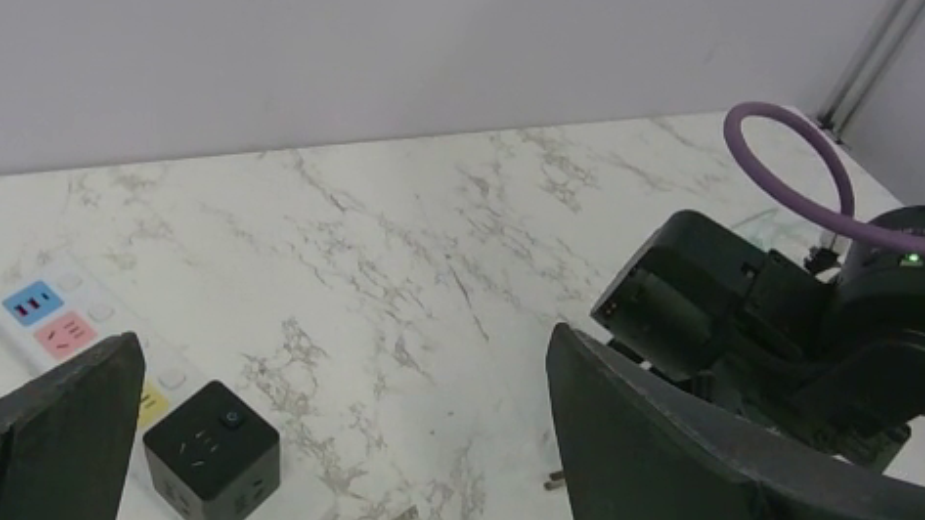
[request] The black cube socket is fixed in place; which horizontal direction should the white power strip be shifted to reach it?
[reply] right
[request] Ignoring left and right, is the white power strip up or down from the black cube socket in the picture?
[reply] up
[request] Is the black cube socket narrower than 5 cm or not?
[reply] no
